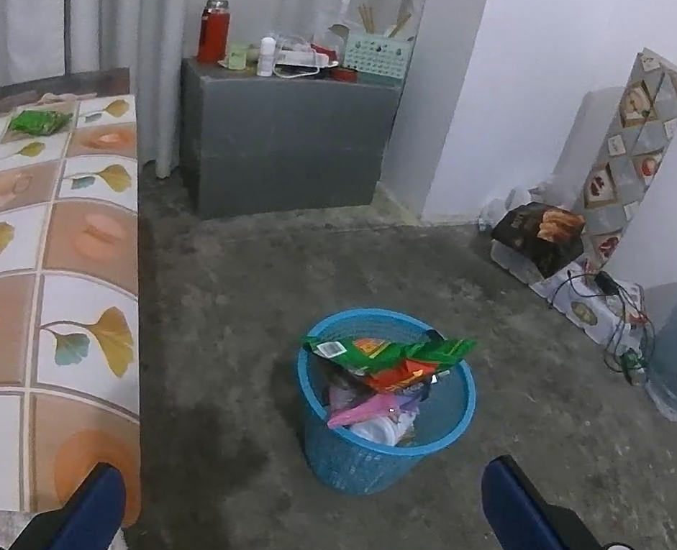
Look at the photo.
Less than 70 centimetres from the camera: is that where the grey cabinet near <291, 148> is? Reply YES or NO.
NO.
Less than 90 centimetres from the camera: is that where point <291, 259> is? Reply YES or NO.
NO.
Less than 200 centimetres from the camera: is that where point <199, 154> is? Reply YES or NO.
YES.
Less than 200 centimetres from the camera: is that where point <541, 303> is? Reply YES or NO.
YES.
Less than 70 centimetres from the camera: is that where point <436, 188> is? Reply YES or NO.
NO.
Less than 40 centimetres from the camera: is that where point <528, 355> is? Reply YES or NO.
NO.
